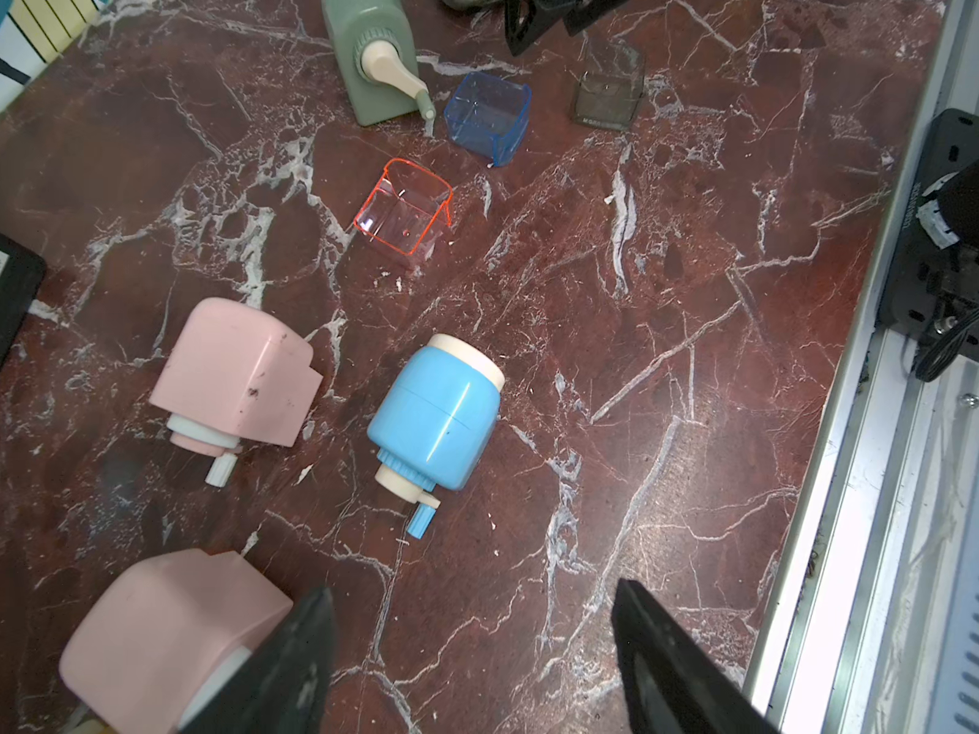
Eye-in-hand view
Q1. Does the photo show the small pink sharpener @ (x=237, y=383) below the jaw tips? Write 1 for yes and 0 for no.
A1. 0.

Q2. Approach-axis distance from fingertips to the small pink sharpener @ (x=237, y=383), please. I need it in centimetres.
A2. Looking down the gripper's axis, the fingertips are behind the small pink sharpener @ (x=237, y=383) by 12.6 centimetres.

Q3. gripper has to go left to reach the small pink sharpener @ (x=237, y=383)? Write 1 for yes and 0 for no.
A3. 1

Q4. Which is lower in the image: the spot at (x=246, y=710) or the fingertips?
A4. The spot at (x=246, y=710) is lower in the image.

